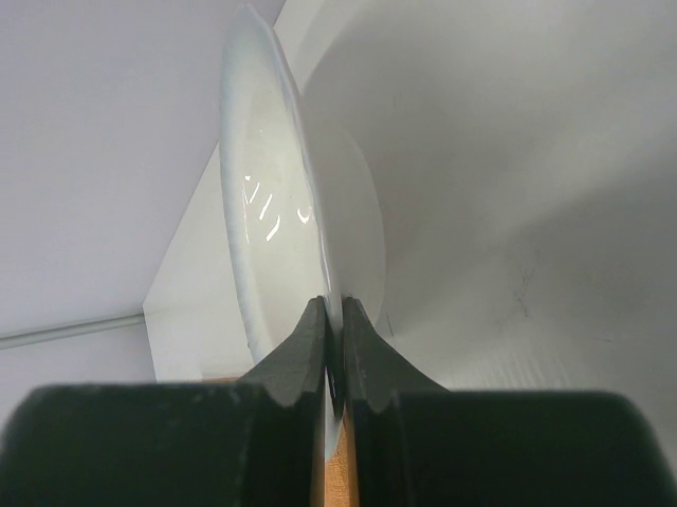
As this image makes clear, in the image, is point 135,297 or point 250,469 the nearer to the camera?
point 250,469

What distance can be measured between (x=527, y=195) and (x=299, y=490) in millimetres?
145

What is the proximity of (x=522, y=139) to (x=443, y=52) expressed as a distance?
0.061 metres

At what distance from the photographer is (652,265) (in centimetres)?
13.2

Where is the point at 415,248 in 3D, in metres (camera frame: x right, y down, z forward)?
(0.040, -0.005, 0.219)

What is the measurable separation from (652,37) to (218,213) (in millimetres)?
407

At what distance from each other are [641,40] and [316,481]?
158 mm

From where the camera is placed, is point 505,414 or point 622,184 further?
point 622,184

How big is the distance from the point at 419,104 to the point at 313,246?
9.0 centimetres

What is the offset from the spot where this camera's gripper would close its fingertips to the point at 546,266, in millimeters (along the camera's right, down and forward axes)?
(83, -15, 12)

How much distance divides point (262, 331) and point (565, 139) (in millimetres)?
185

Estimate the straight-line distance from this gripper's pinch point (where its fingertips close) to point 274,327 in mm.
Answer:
102

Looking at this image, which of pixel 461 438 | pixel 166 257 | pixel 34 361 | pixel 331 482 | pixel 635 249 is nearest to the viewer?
pixel 461 438

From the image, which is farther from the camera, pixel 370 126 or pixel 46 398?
pixel 370 126

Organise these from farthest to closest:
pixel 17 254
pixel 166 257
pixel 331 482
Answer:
pixel 166 257 → pixel 17 254 → pixel 331 482

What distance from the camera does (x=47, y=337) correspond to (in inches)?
34.77

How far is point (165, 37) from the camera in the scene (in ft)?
1.007

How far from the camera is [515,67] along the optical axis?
0.164 m

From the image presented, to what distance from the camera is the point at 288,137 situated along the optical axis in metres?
0.193

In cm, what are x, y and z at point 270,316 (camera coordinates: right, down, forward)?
(-4.1, 3.4, 24.5)

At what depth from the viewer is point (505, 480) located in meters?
0.029

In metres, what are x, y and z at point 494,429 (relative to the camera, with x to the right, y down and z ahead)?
(0.012, 0.013, 0.031)

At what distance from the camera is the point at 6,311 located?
73.5 cm

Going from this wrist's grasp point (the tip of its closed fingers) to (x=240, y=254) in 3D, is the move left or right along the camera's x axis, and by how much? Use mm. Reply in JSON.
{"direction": "left", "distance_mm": 61}

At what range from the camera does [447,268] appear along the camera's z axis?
20.2 cm

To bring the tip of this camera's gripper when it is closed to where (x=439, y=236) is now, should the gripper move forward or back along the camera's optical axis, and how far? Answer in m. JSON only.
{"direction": "forward", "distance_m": 0.055}

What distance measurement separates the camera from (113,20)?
0.282m
